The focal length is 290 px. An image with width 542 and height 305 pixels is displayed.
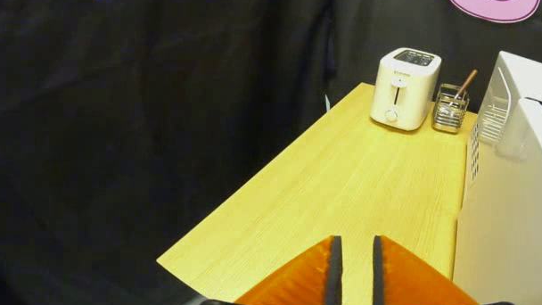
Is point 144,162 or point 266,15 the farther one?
point 266,15

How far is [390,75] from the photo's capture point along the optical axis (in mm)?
535

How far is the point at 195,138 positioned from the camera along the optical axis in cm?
59.9

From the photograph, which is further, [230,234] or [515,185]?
[230,234]

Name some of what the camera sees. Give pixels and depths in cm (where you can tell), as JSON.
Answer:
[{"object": "white toaster", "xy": [405, 87], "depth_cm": 52.5}, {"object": "small wire holder", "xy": [449, 111]}, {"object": "yellow table", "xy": [346, 191], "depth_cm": 44.6}]

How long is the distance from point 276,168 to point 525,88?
1.340ft

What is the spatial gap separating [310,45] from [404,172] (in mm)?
544

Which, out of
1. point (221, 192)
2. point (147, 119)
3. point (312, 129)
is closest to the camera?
point (147, 119)

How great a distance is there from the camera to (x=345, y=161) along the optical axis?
505 millimetres

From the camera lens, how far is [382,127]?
0.597 meters

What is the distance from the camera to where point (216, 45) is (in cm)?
53.7

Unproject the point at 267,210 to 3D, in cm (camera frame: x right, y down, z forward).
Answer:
(-0.8, 9.7, 42.1)

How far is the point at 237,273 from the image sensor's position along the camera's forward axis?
33.6 centimetres

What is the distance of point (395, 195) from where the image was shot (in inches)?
16.88

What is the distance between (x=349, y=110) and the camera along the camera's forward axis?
26.00 inches

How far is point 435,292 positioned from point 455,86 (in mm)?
678

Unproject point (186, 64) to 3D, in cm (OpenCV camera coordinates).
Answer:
(-16.9, -17.6, 50.4)

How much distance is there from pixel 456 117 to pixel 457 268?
443 mm
